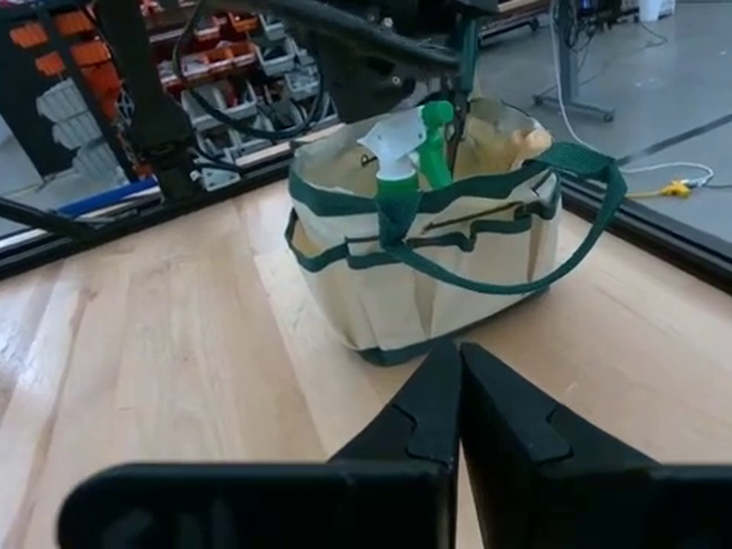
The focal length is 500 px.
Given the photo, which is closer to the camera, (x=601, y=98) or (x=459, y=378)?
(x=459, y=378)

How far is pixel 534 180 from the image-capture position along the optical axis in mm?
290

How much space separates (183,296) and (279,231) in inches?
5.50

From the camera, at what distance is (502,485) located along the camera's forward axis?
0.224 ft

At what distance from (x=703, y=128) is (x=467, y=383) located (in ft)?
10.050

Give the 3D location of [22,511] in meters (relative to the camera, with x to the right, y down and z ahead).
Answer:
(-0.228, 0.158, 0.344)

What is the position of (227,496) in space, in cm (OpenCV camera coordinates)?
(-1.0, 1.6, 3.5)

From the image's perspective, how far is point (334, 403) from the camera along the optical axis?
350 millimetres

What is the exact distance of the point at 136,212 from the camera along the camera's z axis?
0.724m

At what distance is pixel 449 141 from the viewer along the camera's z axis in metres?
0.311

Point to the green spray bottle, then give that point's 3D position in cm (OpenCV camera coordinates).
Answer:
[403, 150], at (2.5, -8.1, 32.2)

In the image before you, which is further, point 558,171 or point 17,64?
point 17,64

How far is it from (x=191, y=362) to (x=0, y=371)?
0.696 ft

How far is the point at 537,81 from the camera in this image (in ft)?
11.831

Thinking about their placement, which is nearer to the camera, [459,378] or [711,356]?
[459,378]

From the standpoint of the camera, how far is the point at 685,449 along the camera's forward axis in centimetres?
25.1

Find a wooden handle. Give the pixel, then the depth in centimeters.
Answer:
(522, 144), 30.1 centimeters

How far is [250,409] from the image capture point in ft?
1.208

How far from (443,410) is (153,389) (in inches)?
15.73
